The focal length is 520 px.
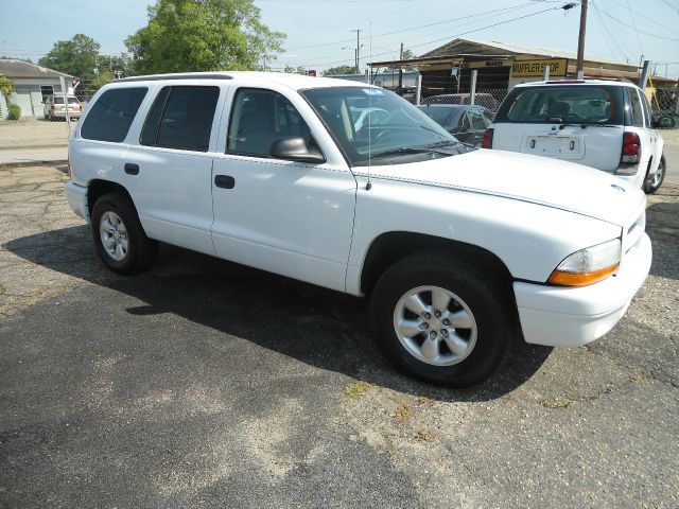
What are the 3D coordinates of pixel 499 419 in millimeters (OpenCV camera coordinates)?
(873, 902, 2836)

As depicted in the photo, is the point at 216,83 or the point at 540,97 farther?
the point at 540,97

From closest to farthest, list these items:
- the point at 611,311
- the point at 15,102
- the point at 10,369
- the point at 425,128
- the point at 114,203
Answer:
the point at 611,311 < the point at 10,369 < the point at 425,128 < the point at 114,203 < the point at 15,102

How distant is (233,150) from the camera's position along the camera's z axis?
3.83 meters

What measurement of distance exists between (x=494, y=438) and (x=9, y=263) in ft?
17.3

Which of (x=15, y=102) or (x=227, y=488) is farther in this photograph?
(x=15, y=102)

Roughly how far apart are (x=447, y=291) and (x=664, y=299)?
2.59 metres

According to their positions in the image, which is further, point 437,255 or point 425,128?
point 425,128

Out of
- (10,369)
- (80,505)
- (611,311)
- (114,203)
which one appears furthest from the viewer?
(114,203)

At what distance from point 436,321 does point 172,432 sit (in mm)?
1575

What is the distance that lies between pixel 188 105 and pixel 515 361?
10.3 ft

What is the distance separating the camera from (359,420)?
2.83m

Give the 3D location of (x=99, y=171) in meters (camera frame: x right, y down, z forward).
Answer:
(-2.24, -0.78, 4.83)

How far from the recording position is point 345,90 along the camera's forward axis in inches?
153

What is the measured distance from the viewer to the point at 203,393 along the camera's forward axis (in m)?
3.09

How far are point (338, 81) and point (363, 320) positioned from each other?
190 centimetres

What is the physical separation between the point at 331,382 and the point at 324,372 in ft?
0.40

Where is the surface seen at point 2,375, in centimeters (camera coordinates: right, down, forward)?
(-215, 78, 331)

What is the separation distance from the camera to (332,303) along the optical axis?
4383 millimetres

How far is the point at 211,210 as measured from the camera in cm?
398

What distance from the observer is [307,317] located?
4098mm

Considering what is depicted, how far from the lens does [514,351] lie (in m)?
3.53

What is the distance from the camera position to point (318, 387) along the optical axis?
3135 mm
